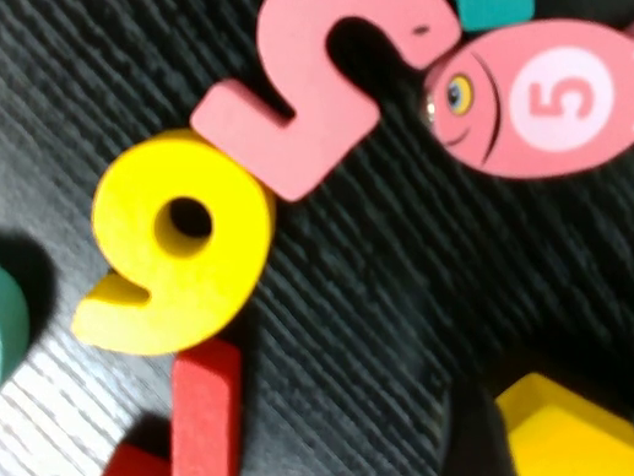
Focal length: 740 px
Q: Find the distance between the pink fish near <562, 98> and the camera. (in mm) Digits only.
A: 103
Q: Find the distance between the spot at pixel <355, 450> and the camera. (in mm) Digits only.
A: 140
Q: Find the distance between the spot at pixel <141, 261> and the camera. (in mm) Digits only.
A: 118
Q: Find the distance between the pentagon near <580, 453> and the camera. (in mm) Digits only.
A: 124
